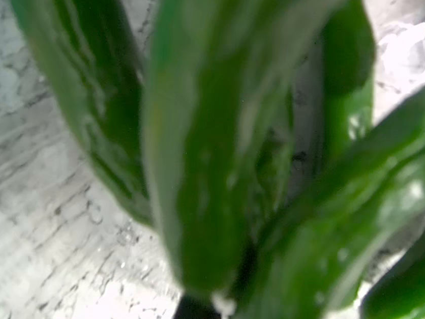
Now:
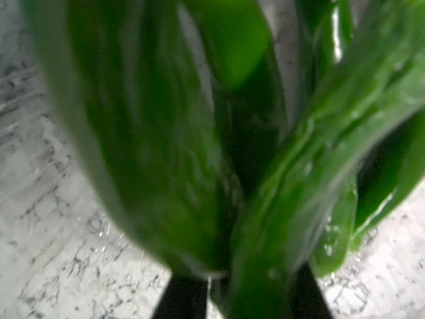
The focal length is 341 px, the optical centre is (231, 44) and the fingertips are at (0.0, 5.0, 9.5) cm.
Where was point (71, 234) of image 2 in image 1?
[98, 242]
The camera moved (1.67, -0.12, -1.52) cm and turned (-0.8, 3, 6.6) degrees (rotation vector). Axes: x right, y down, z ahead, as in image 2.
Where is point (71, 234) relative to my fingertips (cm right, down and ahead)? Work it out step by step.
Same point in image 1: (98, 242)
Lens distortion: small
Without the rotation = (98, 242) rotated by (0.8, -3, -6.6) degrees = (102, 255)
Disparity in x = 102 - 71 = 31 px
Pixels from centre = 102 - 231 = -129 px
Depth = (focal length × move right - pixels from centre × move ahead) / disparity = (341 × 1.67 - (-129) × (-1.52)) / 31 = (569.47 - 196.08) / 31 = 373.39 / 31 = 12.0 cm
Right of the camera ≈ -5.7 cm
Down from the camera ≈ 6.3 cm
From the fingertips = (right, down, depth) - fingertips = (-5.7, 6.3, 12.0) - (0.0, 5.0, 9.5) = (-5.7, 1.3, 2.5) cm
Is that point where the fingertips would close? no
